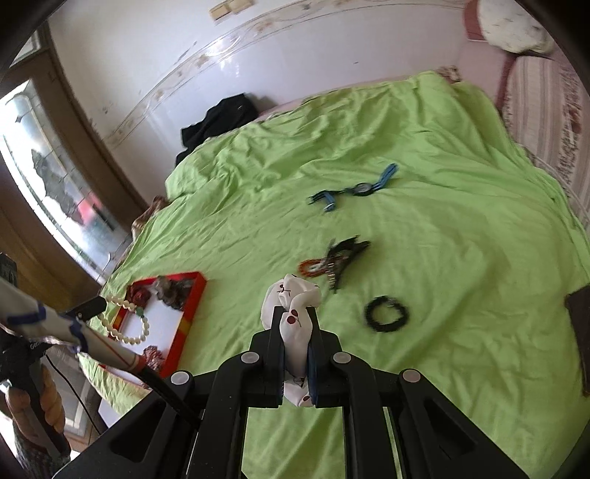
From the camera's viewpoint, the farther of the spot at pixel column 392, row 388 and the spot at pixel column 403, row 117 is the spot at pixel column 403, row 117.
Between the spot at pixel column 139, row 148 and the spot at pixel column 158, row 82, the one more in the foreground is the spot at pixel column 158, row 82.
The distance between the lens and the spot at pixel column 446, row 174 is three hundred fifty-five millimetres.
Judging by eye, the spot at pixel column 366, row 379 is sixty-one millimetres from the camera.
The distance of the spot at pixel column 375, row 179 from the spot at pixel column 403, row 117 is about one hundred ninety-one millimetres.
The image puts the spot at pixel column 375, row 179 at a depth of four hundred sixty-seven millimetres.
